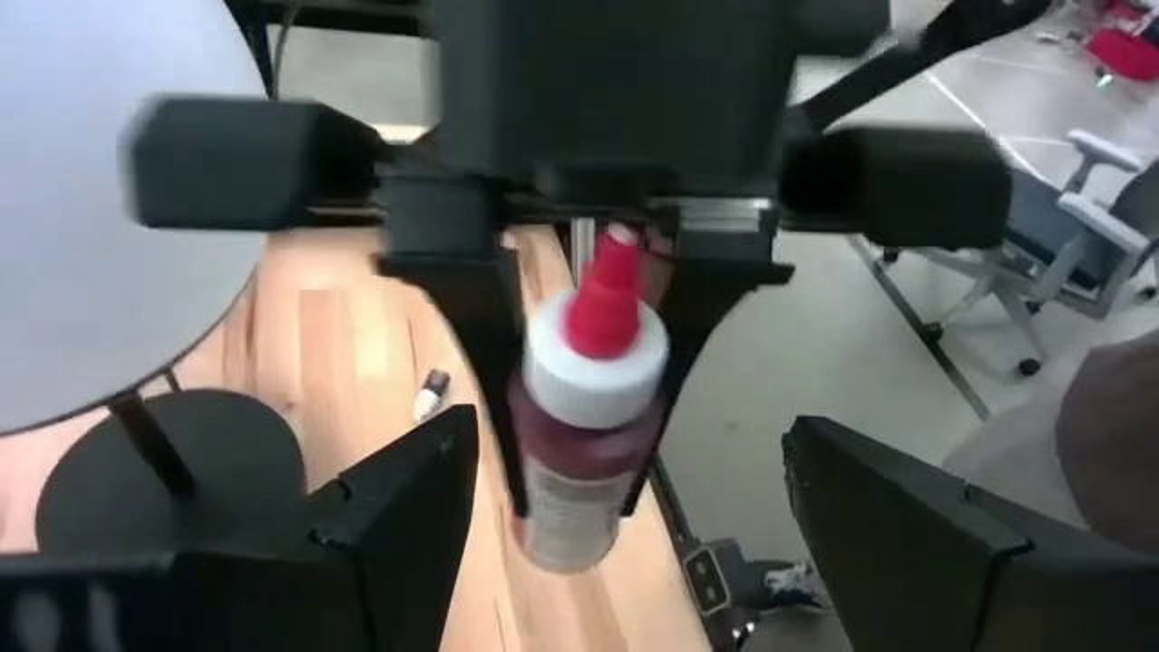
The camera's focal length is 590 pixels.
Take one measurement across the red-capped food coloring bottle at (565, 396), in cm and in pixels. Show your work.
Real size ≈ 3.3 cm
Opposite edges: (509, 393), (661, 403)
Size in the image = sqrt((661 - 509)^2 + (403 - 393)^2) = 152 px
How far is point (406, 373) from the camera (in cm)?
51.8
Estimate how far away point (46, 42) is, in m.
0.15
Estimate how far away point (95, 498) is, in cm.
37.1
